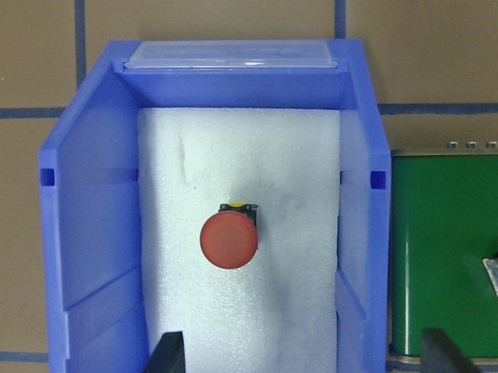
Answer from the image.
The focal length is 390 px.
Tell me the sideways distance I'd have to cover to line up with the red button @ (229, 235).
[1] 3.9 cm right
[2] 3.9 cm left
[2]
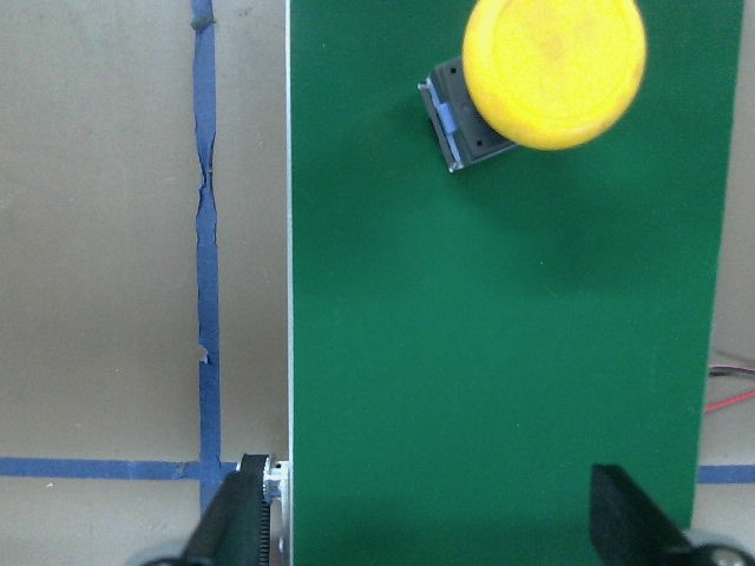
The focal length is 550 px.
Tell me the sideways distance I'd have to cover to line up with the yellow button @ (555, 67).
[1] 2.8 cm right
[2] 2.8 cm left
[1]
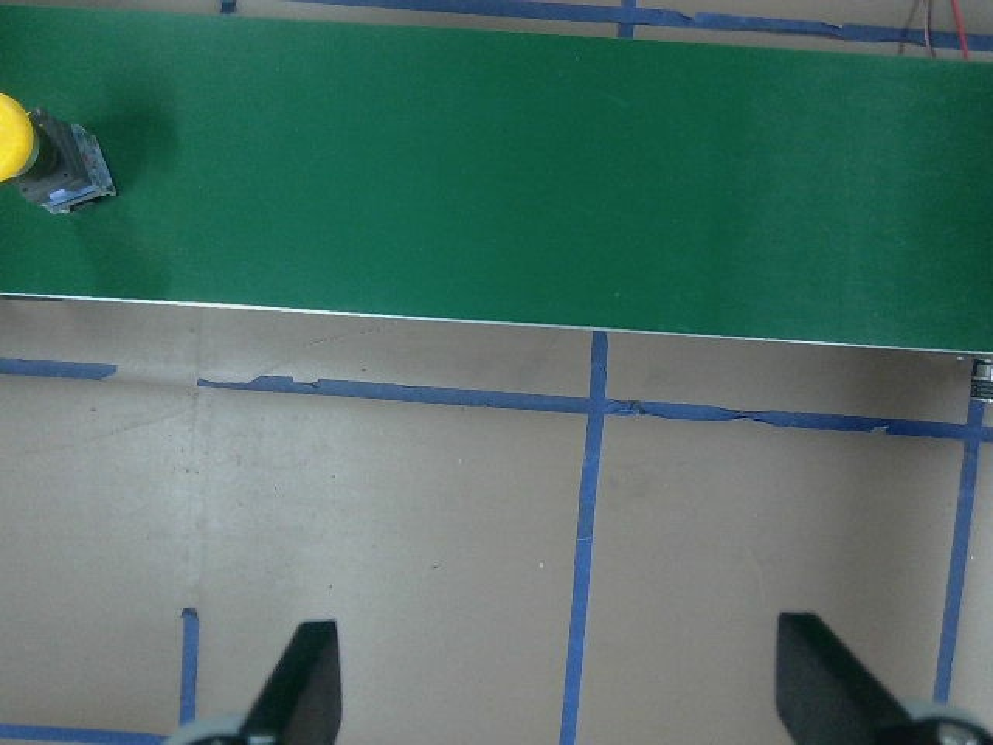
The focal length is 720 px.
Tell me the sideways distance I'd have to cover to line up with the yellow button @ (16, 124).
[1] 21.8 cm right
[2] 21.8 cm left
[2]
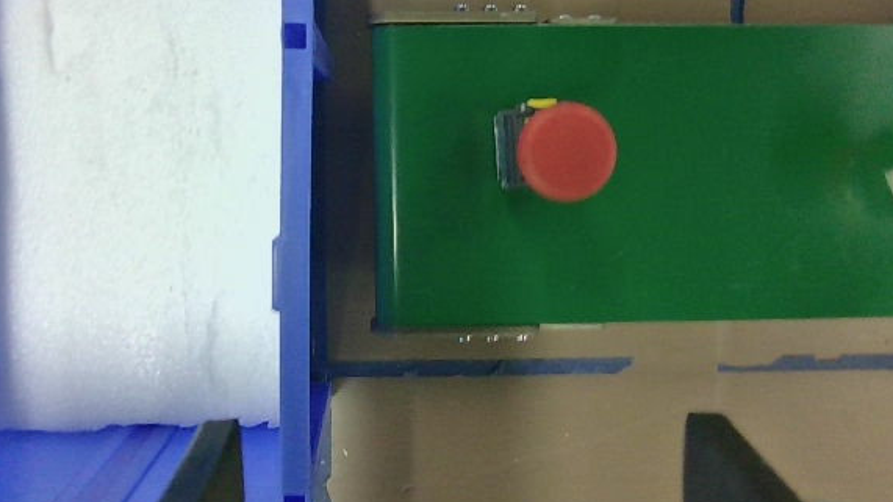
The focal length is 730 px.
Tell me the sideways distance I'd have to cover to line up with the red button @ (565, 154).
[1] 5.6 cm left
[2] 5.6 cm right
[2]
